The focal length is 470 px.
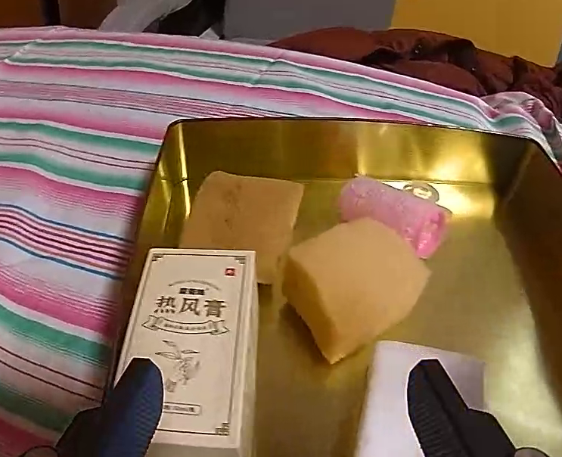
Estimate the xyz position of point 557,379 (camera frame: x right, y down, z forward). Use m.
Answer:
(0.164, 0.089, 0.230)

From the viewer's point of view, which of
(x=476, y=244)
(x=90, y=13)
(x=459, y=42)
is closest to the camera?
(x=476, y=244)

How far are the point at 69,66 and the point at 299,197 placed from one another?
362 millimetres

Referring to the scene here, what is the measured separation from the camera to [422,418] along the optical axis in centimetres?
10.1

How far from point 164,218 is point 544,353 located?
0.245m

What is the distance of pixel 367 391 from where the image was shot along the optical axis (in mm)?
200

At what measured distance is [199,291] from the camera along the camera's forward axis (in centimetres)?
19.7

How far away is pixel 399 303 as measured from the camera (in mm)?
233

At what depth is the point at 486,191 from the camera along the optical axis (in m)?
0.344

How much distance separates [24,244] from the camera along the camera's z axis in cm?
28.0

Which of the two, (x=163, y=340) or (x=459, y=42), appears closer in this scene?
(x=163, y=340)

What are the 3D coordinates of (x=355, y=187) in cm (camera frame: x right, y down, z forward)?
(4.6, -2.5, 28.1)

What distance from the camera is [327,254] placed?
0.238 metres

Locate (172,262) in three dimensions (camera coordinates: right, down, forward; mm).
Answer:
(-50, 15, 208)

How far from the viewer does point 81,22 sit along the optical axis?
3.813 ft

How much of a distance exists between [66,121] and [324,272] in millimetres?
296

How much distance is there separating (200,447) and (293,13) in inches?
38.71

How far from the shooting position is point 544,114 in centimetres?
45.4

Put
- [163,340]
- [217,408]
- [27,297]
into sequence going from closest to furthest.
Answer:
[217,408] → [163,340] → [27,297]

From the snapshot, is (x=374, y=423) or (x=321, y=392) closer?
(x=374, y=423)

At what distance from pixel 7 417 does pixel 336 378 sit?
6.80 inches

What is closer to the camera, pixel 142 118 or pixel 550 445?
pixel 550 445

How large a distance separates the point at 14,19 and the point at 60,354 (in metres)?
1.045
